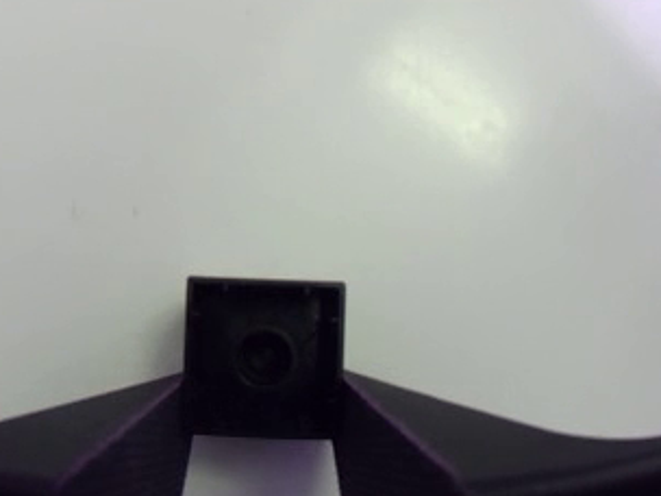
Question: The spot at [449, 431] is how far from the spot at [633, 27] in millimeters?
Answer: 177

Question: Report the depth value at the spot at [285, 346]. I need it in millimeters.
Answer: 100

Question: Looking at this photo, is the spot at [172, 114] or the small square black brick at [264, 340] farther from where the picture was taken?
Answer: spot at [172, 114]

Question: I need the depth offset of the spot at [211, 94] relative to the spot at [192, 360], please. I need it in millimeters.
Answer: 25

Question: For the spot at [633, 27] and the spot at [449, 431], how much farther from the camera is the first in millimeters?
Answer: 90

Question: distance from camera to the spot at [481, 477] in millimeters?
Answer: 47

